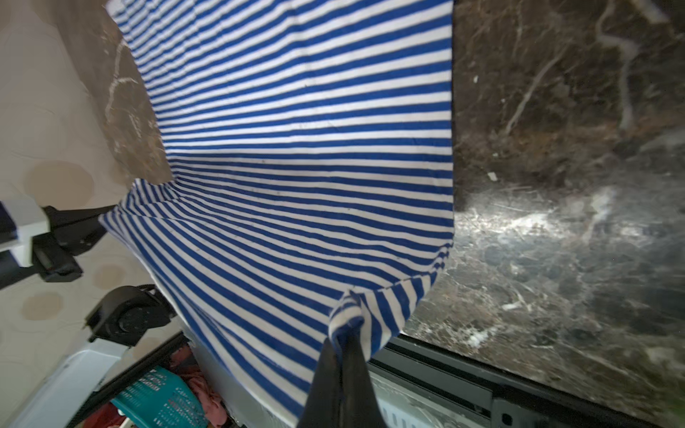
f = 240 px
The camera sees the spot at [62, 215] at a depth of 300 millimetres.
The camera sees the spot at [587, 134] at a depth of 109 millimetres.
The camera sees the spot at [313, 139] at a depth of 189 millimetres.
